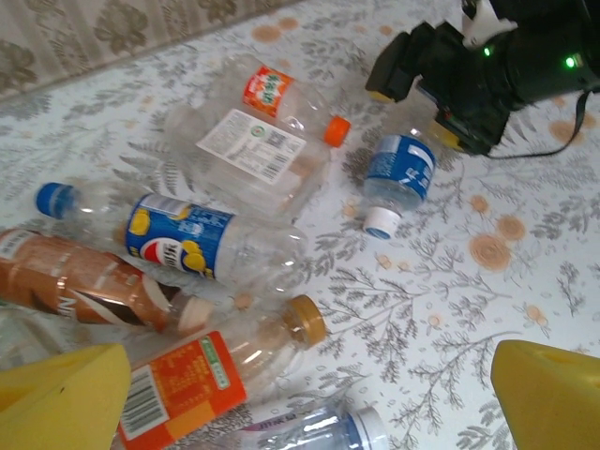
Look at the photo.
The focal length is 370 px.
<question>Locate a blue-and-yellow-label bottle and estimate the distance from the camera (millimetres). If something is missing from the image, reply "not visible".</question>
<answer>(x=188, y=239), 280 millimetres</answer>
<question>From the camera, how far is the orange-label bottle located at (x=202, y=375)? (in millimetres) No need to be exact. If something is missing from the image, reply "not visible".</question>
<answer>230 millimetres</answer>
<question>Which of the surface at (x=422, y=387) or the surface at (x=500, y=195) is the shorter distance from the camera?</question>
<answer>the surface at (x=422, y=387)</answer>
